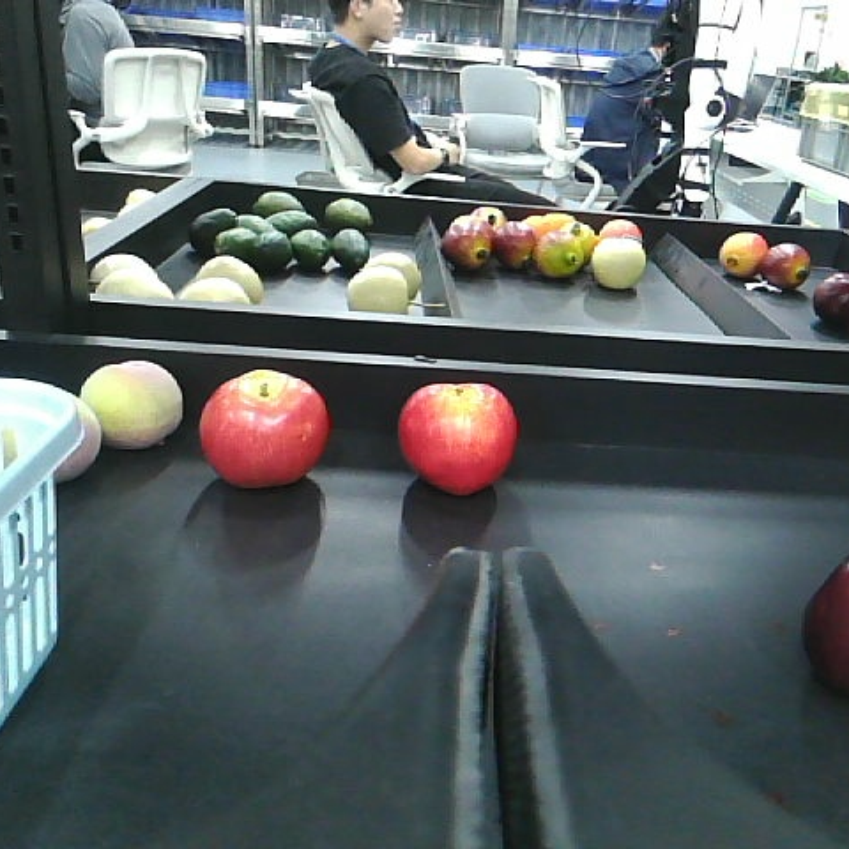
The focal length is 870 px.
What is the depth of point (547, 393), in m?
0.83
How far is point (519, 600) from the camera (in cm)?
9.9
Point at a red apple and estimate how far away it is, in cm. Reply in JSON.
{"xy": [264, 423], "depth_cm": 67.8}
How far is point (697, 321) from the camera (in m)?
1.28
